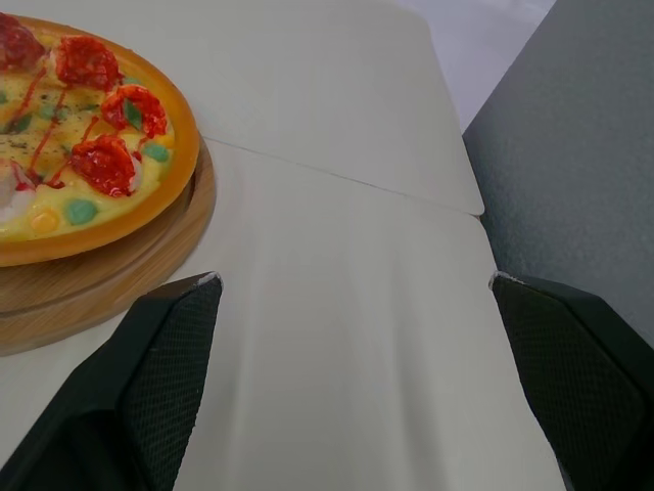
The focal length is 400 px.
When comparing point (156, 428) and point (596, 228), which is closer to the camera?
point (156, 428)

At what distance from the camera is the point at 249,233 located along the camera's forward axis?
230mm

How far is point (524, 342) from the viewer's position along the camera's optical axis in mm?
89

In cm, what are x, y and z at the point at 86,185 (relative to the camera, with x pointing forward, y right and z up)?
(17.6, -10.5, 2.7)

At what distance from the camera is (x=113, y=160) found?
18.2 centimetres

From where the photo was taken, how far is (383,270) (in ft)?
0.819

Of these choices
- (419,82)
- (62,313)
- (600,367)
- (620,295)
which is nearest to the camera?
(600,367)

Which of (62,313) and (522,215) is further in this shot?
(522,215)

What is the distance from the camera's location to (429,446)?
0.622 feet

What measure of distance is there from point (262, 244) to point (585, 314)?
7.00 inches

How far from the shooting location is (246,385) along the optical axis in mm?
176

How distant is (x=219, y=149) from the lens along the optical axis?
0.266 meters

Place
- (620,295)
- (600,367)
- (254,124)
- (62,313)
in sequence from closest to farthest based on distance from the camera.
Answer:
1. (600,367)
2. (62,313)
3. (620,295)
4. (254,124)

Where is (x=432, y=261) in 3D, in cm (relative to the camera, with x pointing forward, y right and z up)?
(26.9, 7.2, -1.0)

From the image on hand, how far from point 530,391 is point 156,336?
7.7 cm

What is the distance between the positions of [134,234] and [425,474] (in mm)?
176

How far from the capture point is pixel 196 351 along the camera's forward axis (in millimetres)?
84

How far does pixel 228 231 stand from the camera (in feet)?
0.739

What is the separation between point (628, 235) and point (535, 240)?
0.075 metres

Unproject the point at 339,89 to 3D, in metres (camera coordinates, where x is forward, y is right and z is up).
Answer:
(0.373, 0.013, 0.146)

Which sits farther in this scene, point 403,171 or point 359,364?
point 403,171

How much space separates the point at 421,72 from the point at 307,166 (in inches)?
10.27

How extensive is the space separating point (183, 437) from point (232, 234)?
15.5cm
